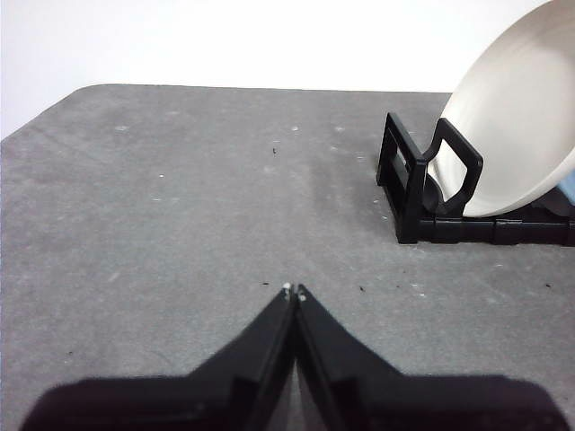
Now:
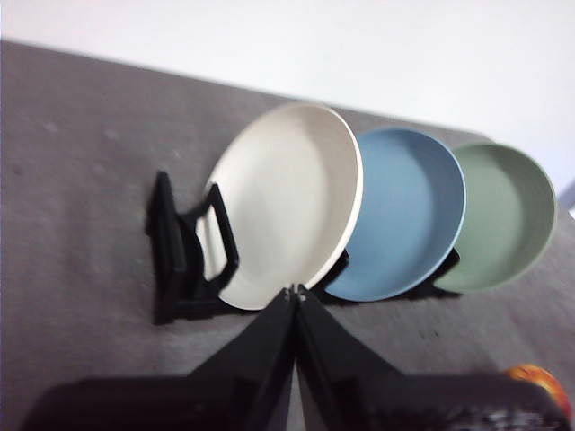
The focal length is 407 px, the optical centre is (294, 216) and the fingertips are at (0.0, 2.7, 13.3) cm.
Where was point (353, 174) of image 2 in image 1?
out of view
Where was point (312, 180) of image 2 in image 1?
[559, 78]
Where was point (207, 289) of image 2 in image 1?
[449, 210]
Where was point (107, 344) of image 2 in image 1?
[359, 250]
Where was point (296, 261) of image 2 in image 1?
[548, 159]
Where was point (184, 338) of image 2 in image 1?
[432, 255]
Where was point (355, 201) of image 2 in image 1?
out of view
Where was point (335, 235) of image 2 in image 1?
out of view
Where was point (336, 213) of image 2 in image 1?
out of view
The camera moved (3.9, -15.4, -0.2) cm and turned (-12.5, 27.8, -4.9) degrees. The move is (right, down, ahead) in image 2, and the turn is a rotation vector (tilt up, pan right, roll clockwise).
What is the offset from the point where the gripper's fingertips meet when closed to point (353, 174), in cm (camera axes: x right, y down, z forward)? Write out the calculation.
Same point in image 1: out of view, so can't triangulate
Depth ≈ 34.4 cm
Right of the camera = (x - centre x) · depth / focal length = (353 - 294) · 34.4 / 407 = 5.0 cm
Down from the camera = (y - centre y) · depth / focal length = (174 - 216) · 34.4 / 407 = -3.5 cm
Offset = (right, down, depth) - fingertips = (5.0, -3.5, 34.4) - (0.0, 2.7, 13.3) = (5.0, -6.2, 21.1) cm
Between the fingers? no
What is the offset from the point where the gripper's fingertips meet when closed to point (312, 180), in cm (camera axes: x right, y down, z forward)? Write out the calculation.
Same point in image 1: (559, 78)
Lens distortion: small
Corrected for the turn = (559, 78) rotated by (12.5, -27.8, 4.9) degrees = (355, 18)
Disparity in y = 18 - 180 = -162 px
Pixels from centre = 18 - 216 = -198 px
Depth = (focal length · move down - pixels from centre · move ahead) / disparity = (407 · (-15.4) - (-198) · (-0.2)) / (-162) = (-6267.8 - 39.6) / (-162) = -6307.4 / (-162) = 38.9 cm
Right of the camera = (x - centre x) · depth / focal length = (312 - 294) · 38.9 / 407 = 1.7 cm
Down from the camera = (y - centre y) · depth / focal length = (180 - 216) · 38.9 / 407 = -3.4 cm
Offset = (right, down, depth) - fingertips = (1.7, -3.4, 38.9) - (0.0, 2.7, 13.3) = (1.7, -6.1, 25.6) cm
Between the fingers? no
